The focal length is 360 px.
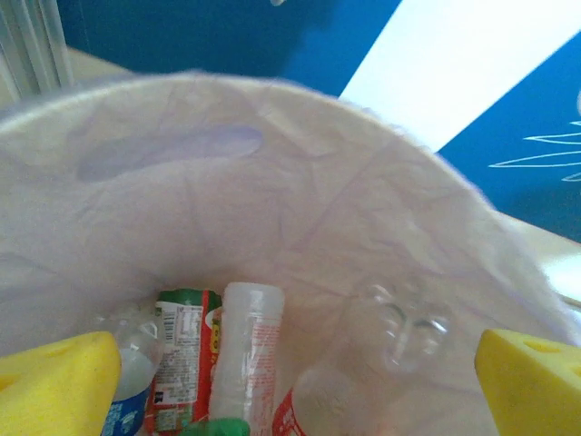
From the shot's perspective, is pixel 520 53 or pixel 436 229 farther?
pixel 520 53

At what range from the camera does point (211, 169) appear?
0.649 ft

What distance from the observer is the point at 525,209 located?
17.19 inches

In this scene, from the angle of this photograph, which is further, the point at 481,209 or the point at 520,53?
the point at 520,53

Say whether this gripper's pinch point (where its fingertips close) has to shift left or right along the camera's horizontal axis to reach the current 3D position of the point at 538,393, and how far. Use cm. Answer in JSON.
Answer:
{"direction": "right", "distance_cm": 4.8}

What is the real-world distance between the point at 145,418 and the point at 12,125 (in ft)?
0.840

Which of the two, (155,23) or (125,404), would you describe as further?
(155,23)

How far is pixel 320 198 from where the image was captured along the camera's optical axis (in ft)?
0.720

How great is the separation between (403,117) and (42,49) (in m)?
0.334

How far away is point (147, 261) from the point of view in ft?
0.846

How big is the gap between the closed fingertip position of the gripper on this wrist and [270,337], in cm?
21.4

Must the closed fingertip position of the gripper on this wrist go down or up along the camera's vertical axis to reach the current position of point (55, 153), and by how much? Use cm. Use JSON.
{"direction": "up", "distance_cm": 5.8}

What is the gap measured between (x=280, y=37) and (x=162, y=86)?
0.612 ft

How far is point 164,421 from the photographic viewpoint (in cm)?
28.4

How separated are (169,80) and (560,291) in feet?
2.358

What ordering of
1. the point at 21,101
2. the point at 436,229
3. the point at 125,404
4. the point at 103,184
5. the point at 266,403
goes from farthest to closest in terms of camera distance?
the point at 21,101, the point at 266,403, the point at 125,404, the point at 436,229, the point at 103,184

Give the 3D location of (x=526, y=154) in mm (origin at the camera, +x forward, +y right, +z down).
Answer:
(360, 240, -64)

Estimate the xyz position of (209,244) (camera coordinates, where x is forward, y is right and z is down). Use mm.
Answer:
(267, -61, 20)

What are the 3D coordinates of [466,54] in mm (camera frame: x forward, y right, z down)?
(280, 139, -129)

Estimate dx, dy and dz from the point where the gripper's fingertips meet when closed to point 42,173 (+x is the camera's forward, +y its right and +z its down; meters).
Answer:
(0.038, -0.094, -0.051)

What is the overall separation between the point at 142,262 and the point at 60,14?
22.9 centimetres

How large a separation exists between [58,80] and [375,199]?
0.331 meters

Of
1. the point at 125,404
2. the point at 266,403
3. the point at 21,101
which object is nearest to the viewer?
the point at 125,404

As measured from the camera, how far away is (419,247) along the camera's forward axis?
0.203 meters

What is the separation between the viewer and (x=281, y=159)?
19.8 centimetres

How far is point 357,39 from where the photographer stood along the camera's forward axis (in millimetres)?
284

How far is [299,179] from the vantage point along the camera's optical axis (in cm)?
21.1
